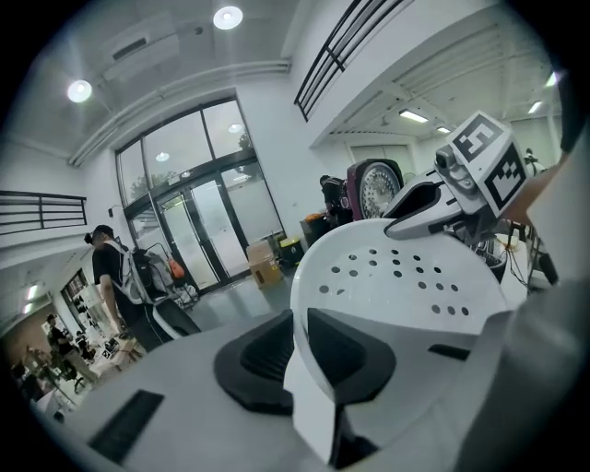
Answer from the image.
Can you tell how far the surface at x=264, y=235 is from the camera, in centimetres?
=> 319 cm
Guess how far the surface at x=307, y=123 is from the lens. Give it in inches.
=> 101 in
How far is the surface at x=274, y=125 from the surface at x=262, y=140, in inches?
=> 19 in
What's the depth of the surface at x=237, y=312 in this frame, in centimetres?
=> 195 cm
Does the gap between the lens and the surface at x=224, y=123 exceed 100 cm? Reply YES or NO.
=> YES
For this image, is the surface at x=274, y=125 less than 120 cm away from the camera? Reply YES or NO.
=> NO
